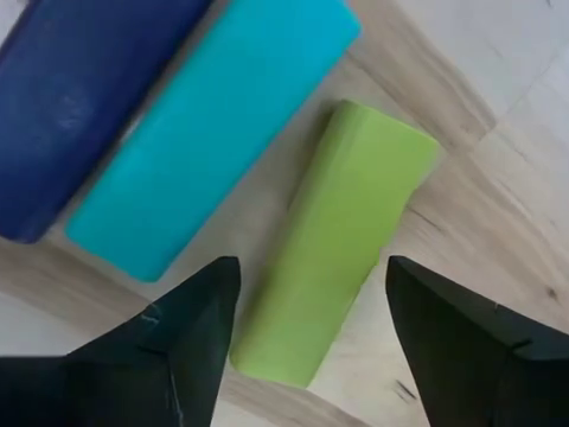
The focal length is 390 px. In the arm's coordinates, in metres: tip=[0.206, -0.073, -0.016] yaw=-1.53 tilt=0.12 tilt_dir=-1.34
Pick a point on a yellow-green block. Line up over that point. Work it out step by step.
Yellow-green block: at (338, 237)
Where the gripper would land: (320, 277)
Offset right in the picture ≈ 0.003 m
Offset up in the picture ≈ 0.016 m
Picture right, in the arm's axes = (cos(yaw), sin(yaw)) = (cos(-1.53), sin(-1.53)) = (0.041, -0.999)
Picture up, in the arm's axes = (-sin(yaw), cos(yaw)) = (0.999, 0.041)
Move = offset right × picture right + offset up × picture up = 0.003 × (0.041, -0.999) + 0.016 × (0.999, 0.041) = (0.016, -0.002) m
Goal = tip + move = (0.206, -0.073) + (0.016, -0.002) = (0.222, -0.075) m
Length of the move = √(0.016² + (-0.002)²) = 0.016 m
Already lined up (within 0.02 m)? 0.016 < 0.02, so yes
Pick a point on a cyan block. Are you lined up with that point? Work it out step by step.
Cyan block: at (216, 131)
Where the gripper would land: (320, 277)
Offset right in the picture ≈ -0.026 m
Offset up in the picture ≈ 0.043 m
Picture right, in the arm's axes = (cos(yaw), sin(yaw)) = (cos(-1.53), sin(-1.53)) = (0.041, -0.999)
Picture up, in the arm's axes = (-sin(yaw), cos(yaw)) = (0.999, 0.041)
Move = offset right × picture right + offset up × picture up = -0.026 × (0.041, -0.999) + 0.043 × (0.999, 0.041) = (0.042, 0.028) m
Goal = tip + move = (0.206, -0.073) + (0.042, 0.028) = (0.248, -0.045) m
Length of the move = √(0.042² + 0.028²) = 0.050 m
Lined up (within 0.02 m)? 0.050 ≥ 0.02, so no
